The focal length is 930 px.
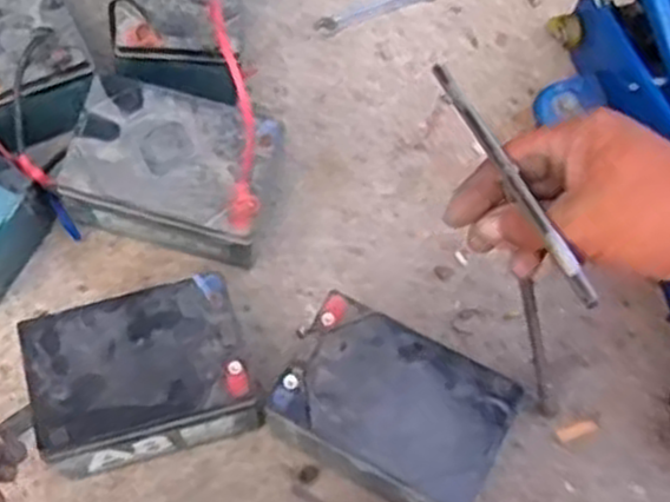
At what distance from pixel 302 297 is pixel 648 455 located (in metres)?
0.29

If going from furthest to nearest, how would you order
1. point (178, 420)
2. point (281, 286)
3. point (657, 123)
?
1. point (281, 286)
2. point (657, 123)
3. point (178, 420)

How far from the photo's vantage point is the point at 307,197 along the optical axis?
784mm

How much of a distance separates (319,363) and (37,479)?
0.800 feet

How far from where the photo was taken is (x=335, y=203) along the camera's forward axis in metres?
0.79

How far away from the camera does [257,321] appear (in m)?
0.74

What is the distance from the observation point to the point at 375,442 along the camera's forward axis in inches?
23.88

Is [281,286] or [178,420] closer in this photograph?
[178,420]

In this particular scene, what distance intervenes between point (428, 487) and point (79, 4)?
0.51 meters

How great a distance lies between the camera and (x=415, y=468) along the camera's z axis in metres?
0.60

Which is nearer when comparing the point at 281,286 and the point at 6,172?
the point at 6,172

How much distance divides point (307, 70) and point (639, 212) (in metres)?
0.45

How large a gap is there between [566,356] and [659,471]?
0.348 feet

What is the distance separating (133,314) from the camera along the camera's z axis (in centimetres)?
64.1

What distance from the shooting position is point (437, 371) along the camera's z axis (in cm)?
62.4

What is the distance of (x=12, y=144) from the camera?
699 millimetres

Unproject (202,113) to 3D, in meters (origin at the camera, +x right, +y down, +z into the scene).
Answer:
(-0.100, -0.103, 0.689)

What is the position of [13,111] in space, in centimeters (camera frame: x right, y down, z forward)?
(-24.7, -10.7, 69.6)

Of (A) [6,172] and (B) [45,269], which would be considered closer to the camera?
(A) [6,172]

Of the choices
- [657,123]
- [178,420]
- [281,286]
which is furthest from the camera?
[281,286]

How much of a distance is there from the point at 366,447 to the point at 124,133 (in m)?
0.29

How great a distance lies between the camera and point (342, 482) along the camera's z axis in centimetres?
69.5

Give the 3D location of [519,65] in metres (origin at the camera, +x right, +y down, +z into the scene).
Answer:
(0.164, -0.166, 0.843)
